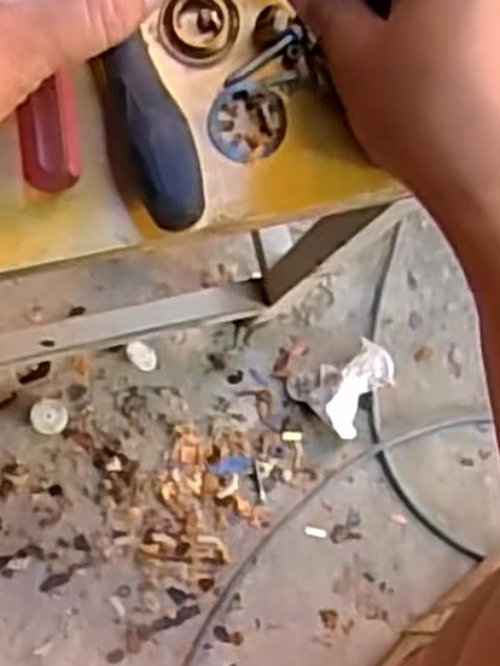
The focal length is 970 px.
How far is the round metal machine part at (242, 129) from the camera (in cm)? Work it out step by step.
Edge pixels: (206, 124), (287, 124)
True size ≈ 3.4 cm
Size in pixels = 287 - 206 = 81 px
Depth = focal length · true size / size in pixels = 970 · 3.4 / 81 = 40.7 cm
